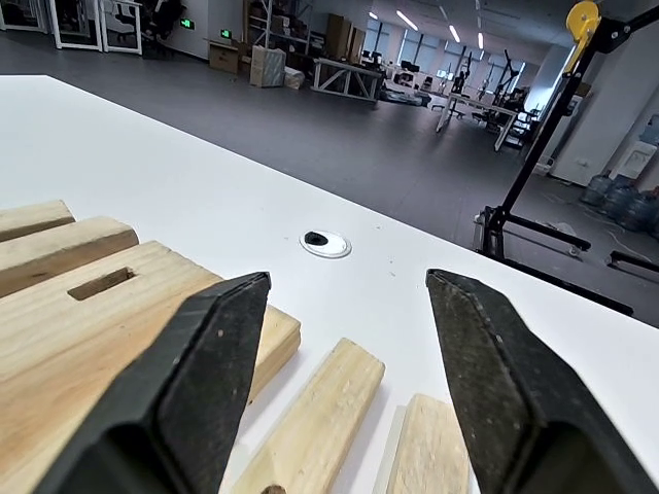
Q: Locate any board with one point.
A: (83, 329)
